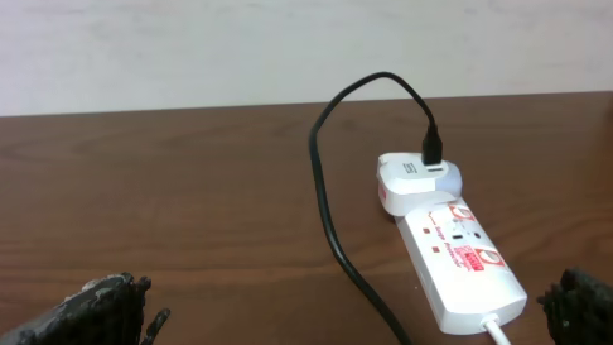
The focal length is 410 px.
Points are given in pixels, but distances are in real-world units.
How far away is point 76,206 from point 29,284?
0.100m

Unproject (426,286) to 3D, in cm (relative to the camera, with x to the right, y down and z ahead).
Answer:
(8.9, 8.3, 29.5)

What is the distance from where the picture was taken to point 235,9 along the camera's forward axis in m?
0.535

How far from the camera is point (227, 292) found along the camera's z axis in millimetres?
312

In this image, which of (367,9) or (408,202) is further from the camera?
(367,9)

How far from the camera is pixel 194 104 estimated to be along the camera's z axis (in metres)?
0.600

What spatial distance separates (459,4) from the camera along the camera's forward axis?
54.8cm

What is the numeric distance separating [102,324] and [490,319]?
9.74 inches

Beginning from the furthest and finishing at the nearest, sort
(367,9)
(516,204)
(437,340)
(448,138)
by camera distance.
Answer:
(367,9)
(448,138)
(516,204)
(437,340)

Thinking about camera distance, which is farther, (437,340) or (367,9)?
(367,9)

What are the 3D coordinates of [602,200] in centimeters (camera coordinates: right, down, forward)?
(29.5, 2.8, 38.3)

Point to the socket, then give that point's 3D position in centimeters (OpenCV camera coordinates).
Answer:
(457, 253), at (11.2, 6.0, 29.6)

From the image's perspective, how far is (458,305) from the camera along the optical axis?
0.263 metres

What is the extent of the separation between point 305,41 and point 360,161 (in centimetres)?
20.5

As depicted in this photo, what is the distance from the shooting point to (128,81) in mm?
576

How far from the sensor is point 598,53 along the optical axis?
59.9 centimetres

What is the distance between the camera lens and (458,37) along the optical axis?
573 mm

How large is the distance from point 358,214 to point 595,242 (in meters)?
0.209
